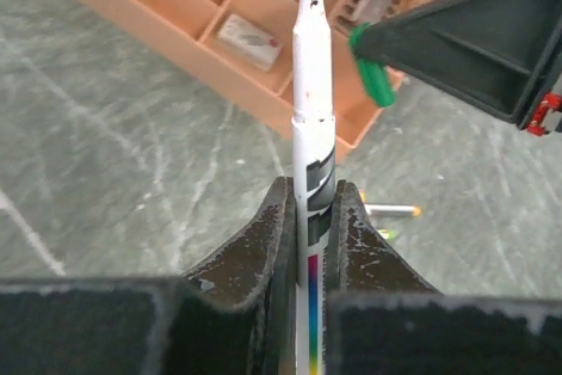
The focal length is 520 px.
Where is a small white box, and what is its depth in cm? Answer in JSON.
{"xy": [248, 41], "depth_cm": 46.3}
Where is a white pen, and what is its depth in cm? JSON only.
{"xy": [314, 184], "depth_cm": 11.8}
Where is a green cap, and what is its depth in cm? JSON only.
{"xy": [371, 71], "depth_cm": 25.2}
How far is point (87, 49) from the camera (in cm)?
42.9
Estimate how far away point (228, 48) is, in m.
0.46
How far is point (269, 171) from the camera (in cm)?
46.0
